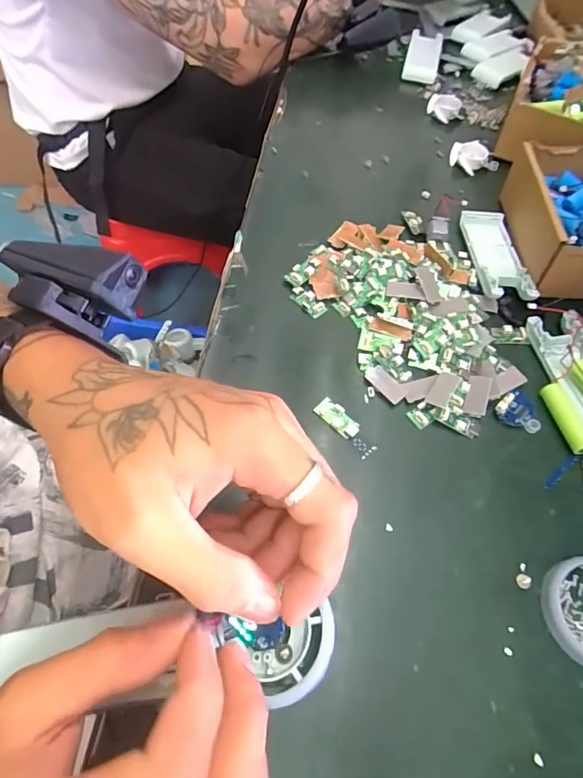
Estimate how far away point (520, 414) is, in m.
0.324
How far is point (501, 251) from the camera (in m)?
0.395
